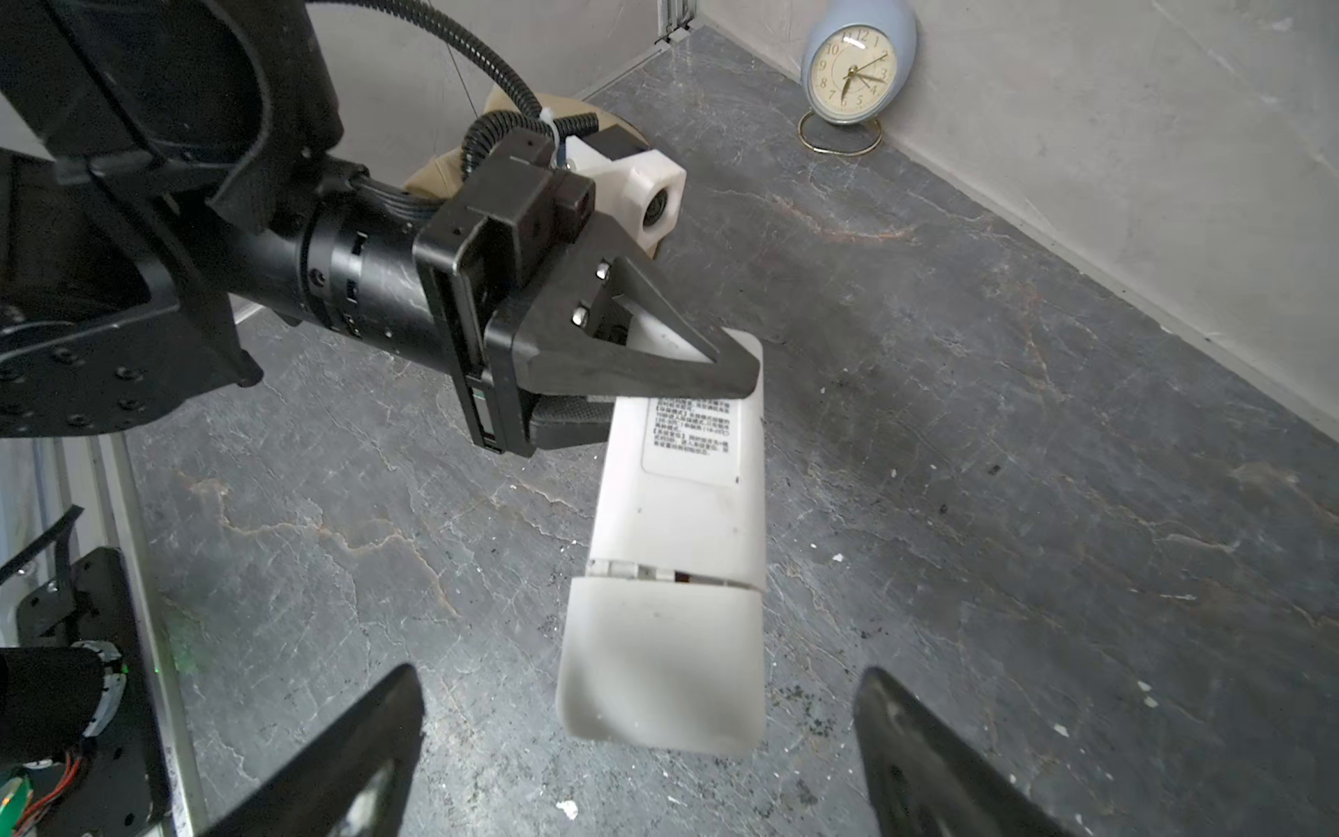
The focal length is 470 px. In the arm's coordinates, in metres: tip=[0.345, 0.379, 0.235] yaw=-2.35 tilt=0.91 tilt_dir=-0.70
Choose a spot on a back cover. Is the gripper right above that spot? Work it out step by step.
Back cover: at (663, 667)
Where the gripper would land: (646, 681)
Gap right in the picture ≈ 0.004 m
Gap up in the picture ≈ 0.003 m
Picture right, in the arm's axes = (cos(yaw), sin(yaw)) = (cos(-2.35), sin(-2.35)) = (-0.703, -0.711)
Picture up, in the arm's axes = (-sin(yaw), cos(yaw)) = (0.711, -0.703)
Move = gap right * picture right + gap up * picture up = 0.004 * (-0.703, -0.711) + 0.003 * (0.711, -0.703) = (-0.001, -0.005) m
Target = tip + move = (0.345, 0.379) + (-0.001, -0.005) = (0.344, 0.374) m
Length of the move = sqrt((-0.001)^2 + (-0.005)^2) = 0.005 m
Lined up (within 0.02 m)? 0.005 < 0.02, so yes
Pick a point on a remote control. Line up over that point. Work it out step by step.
Remote control: at (681, 508)
Where the gripper would land: (646, 681)
Gap right in the picture ≈ 0.010 m
Gap up in the picture ≈ 0.042 m
Picture right, in the arm's axes = (cos(yaw), sin(yaw)) = (cos(-2.35), sin(-2.35)) = (-0.703, -0.711)
Picture up, in the arm's axes = (-sin(yaw), cos(yaw)) = (0.711, -0.703)
Move = gap right * picture right + gap up * picture up = 0.010 * (-0.703, -0.711) + 0.042 * (0.711, -0.703) = (0.023, -0.037) m
Target = tip + move = (0.345, 0.379) + (0.023, -0.037) = (0.368, 0.342) m
Length of the move = sqrt(0.023^2 + (-0.037)^2) = 0.044 m
Lined up before the move (within 0.02 m)? 0.044 >= 0.02, so no
